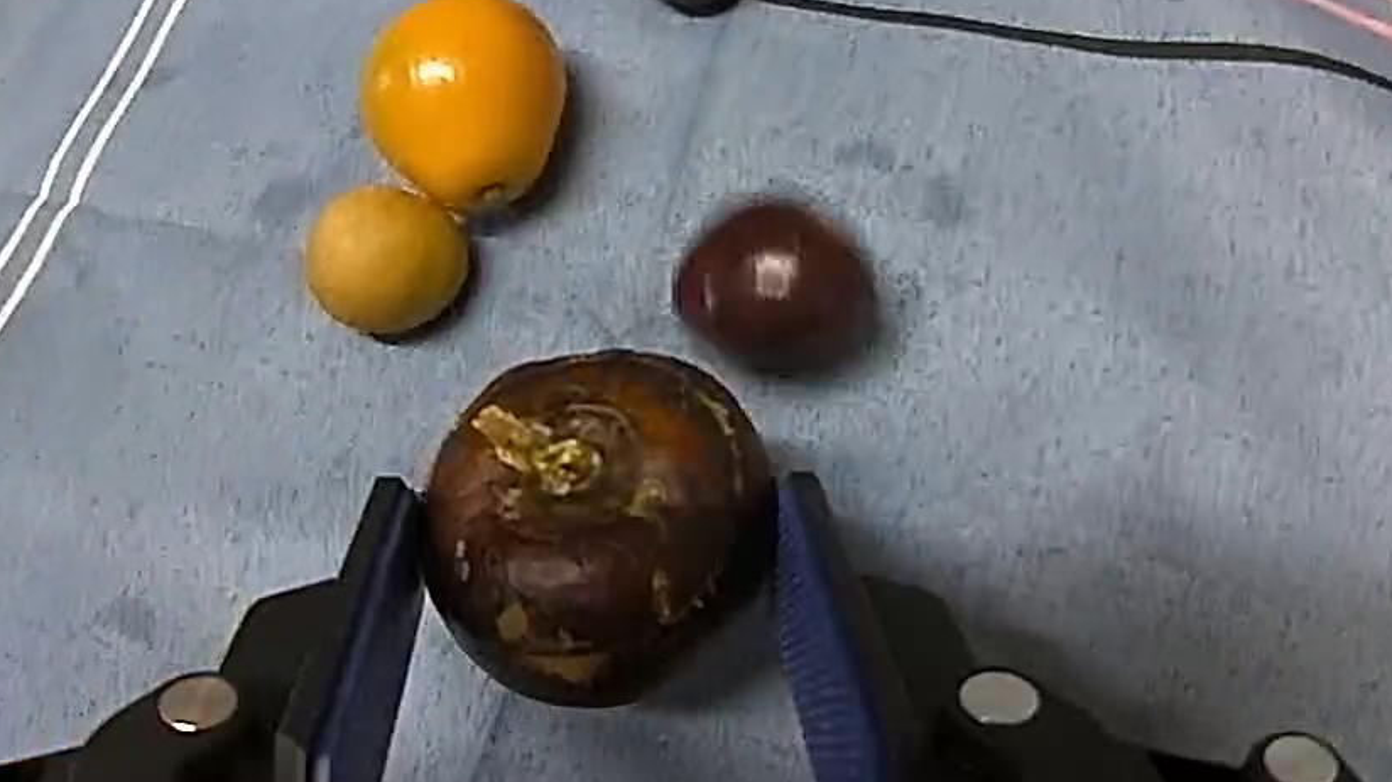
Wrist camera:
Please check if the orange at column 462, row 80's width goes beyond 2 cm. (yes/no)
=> yes
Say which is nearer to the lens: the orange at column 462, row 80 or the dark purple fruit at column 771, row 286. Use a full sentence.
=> For the orange at column 462, row 80 versus the dark purple fruit at column 771, row 286, closer to the camera is the dark purple fruit.
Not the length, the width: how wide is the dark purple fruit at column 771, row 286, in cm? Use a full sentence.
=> The true width of the dark purple fruit at column 771, row 286 is 3.0 cm.
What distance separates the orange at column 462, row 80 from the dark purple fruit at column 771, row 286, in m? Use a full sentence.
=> The estimated distance from the dark purple fruit at column 771, row 286 to the orange at column 462, row 80 is 0.067 m.
